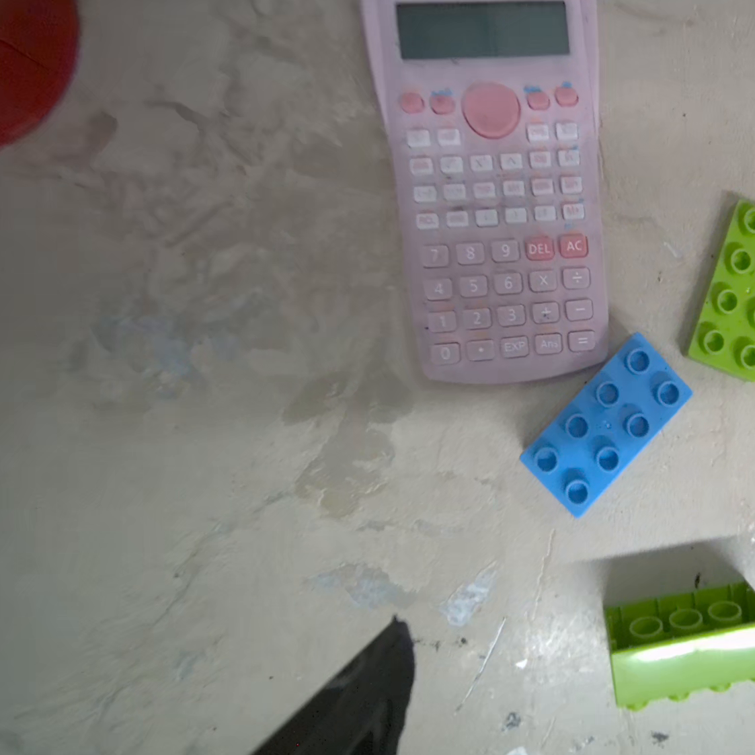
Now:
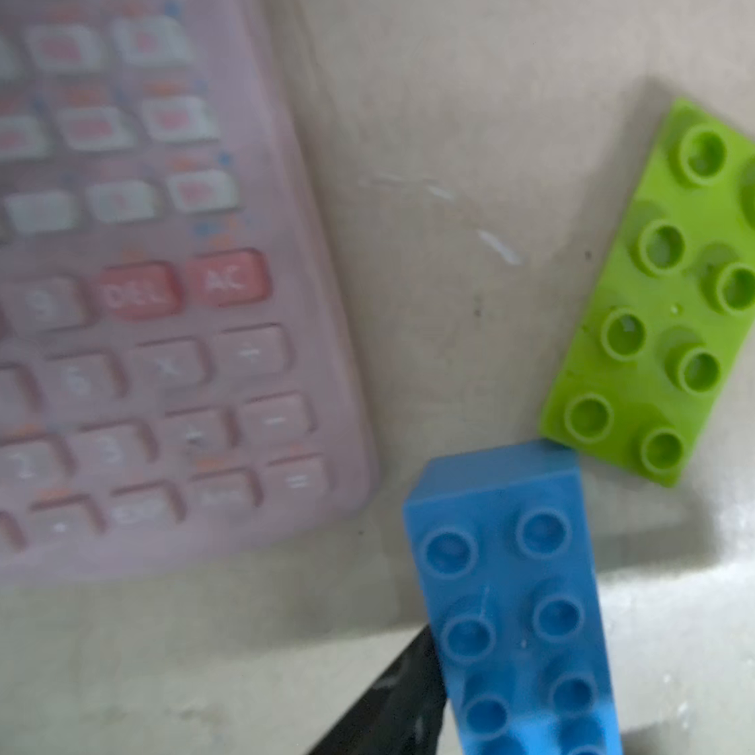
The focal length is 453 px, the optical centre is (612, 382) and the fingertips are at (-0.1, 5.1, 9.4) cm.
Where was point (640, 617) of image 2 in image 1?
[729, 460]
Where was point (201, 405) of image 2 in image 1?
[551, 300]
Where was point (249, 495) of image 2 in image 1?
[559, 345]
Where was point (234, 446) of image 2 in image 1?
[559, 320]
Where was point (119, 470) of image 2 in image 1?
[511, 326]
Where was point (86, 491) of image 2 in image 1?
[491, 337]
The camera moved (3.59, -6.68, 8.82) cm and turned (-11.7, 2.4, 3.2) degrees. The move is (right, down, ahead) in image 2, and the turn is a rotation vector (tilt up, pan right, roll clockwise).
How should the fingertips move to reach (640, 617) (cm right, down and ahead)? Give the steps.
Same point in image 1: (729, 460)
Lens distortion: small
Without the rotation = (729, 460) rotated by (11.7, -2.4, -3.2) degrees = (709, 361)
Shift in y = 361 − 617 = -256 px
Pixels from centre = 361 − 382 = -21 px
Depth = (focal length × move down − pixels from centre × move ahead) ÷ shift = (453 × (-6.68) − (-21) × 8.82) ÷ (-256) = (-3026.04 − (-185.22)) ÷ (-256) = -2840.82 ÷ (-256) = 11.1 cm
Right of the camera ≈ 0.7 cm
Down from the camera ≈ 5.4 cm
From the fingertips = (right, down, depth) − fingertips = (0.7, 5.4, 11.1) − (-0.1, 5.1, 9.4) = (0.8, 0.3, 1.7) cm
Between the fingers? maybe
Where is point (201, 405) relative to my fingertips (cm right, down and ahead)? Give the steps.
Same point in image 1: (551, 300)
Lens distortion: small
Without the rotation = (551, 300) rotated by (11.7, -2.4, -3.2) degrees = (520, 203)
Shift in x = 520 − 201 = 319 px
Pixels from centre = 520 − 612 = -92 px
Depth = (focal length × move right − pixels from centre × move ahead) ÷ shift = (453 × 3.59 − (-92) × 8.82) ÷ 319 = (1626.27 − (-811.44)) ÷ 319 = 2437.71 ÷ 319 = 7.6 cm
Right of the camera = (x − centre x) × depth ÷ focal length = (201 − 612) × 7.6 ÷ 453 = -6.9 cm
Down from the camera = (y − centre y) × depth ÷ focal length = (405 − 382) × 7.6 ÷ 453 = 0.4 cm
From the fingertips = (right, down, depth) − fingertips = (-6.9, 0.4, 7.6) − (-0.1, 5.1, 9.4) = (-6.8, -4.7, -1.8) cm
Between the fingers? no
